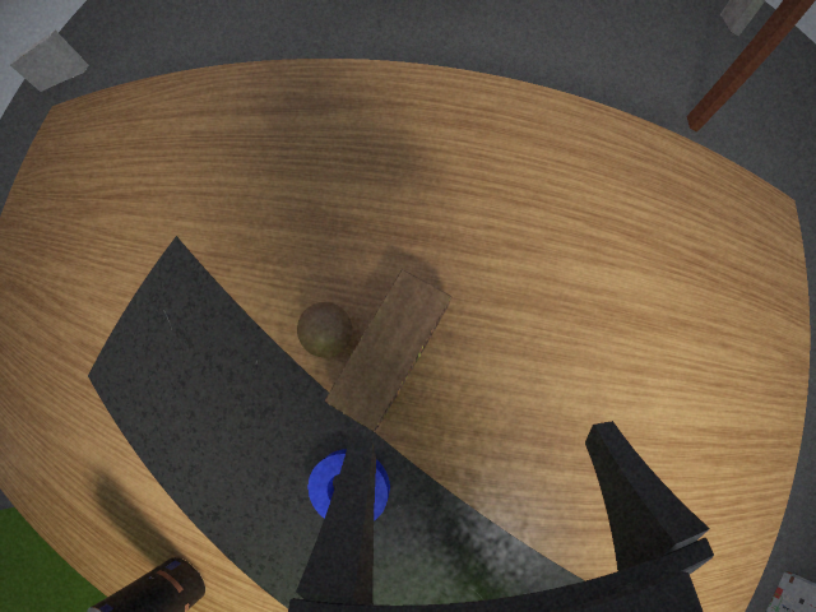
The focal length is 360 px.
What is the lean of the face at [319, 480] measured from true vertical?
90°
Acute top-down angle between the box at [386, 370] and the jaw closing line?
58°
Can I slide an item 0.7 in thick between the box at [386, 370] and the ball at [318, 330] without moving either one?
no
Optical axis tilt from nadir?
11°
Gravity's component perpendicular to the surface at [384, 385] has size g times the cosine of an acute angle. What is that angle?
0°
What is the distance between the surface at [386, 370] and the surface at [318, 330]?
2.2 in
